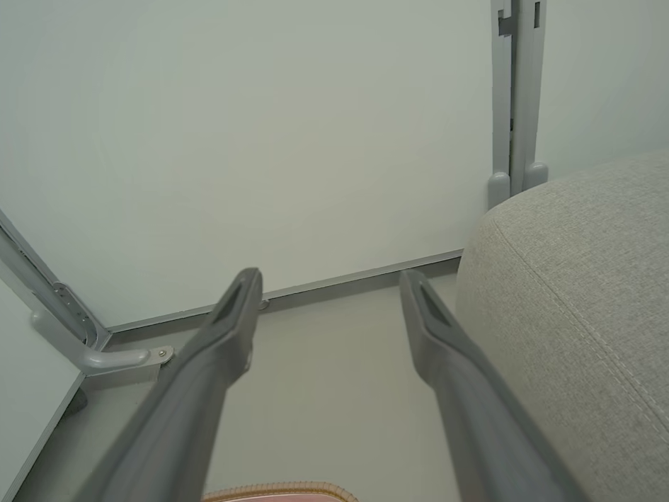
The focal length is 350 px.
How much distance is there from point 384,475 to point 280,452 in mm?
173

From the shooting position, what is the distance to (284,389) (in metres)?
0.663

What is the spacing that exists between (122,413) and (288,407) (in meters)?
0.374

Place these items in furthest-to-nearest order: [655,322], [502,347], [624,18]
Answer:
[624,18] > [502,347] > [655,322]

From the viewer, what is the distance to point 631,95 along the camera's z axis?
0.589m

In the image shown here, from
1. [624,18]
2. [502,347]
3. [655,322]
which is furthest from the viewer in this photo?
[624,18]

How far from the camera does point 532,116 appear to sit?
0.606 meters

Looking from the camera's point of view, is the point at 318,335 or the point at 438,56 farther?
the point at 318,335

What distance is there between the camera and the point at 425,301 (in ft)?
0.308

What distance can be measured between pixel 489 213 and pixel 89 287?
825 millimetres

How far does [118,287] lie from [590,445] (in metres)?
0.848

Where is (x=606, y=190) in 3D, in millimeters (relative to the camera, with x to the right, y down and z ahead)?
(264, -59, 342)

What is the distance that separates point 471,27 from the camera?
0.528m

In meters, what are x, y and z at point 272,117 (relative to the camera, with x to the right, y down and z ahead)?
(-0.104, -0.227, 0.583)

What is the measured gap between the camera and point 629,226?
29.4 centimetres

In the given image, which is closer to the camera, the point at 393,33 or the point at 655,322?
the point at 655,322

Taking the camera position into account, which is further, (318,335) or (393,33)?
(318,335)

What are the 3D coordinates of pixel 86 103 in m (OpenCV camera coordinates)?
(-0.414, -0.247, 0.548)

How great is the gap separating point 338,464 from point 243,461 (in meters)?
0.164

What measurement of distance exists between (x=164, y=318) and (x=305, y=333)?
353mm

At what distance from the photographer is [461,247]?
0.751 m

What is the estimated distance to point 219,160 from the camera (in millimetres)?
618

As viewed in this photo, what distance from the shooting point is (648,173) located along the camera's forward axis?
1.121ft
